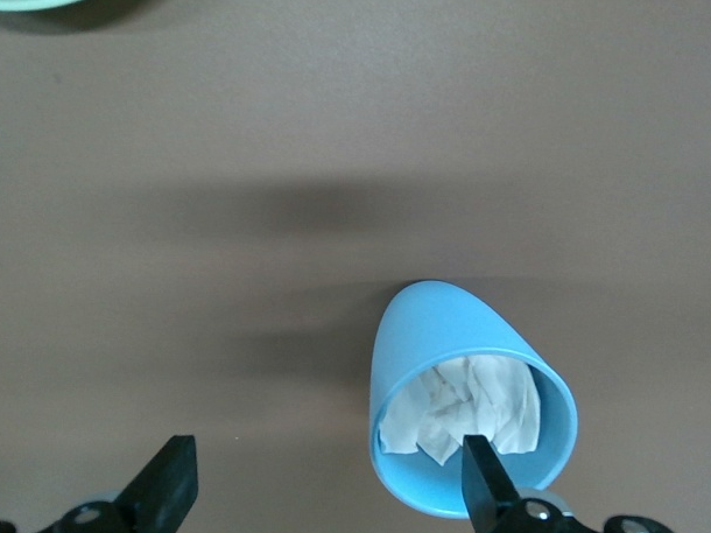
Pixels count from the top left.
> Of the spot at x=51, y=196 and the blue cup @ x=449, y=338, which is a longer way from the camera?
the spot at x=51, y=196
